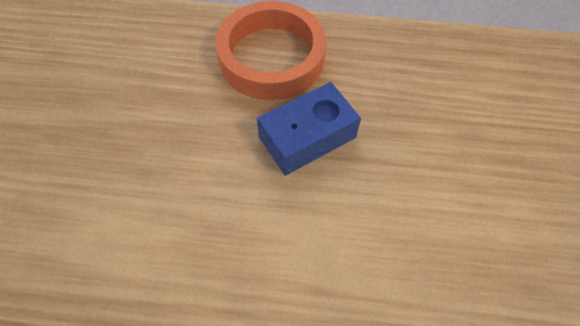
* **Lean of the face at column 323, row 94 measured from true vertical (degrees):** 90
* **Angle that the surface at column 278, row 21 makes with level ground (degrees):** 90
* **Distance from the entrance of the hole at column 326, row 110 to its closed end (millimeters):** 8
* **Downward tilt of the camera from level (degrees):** 61
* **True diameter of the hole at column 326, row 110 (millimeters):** 21
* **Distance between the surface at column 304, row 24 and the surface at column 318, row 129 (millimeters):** 123
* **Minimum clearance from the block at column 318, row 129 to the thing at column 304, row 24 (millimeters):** 21
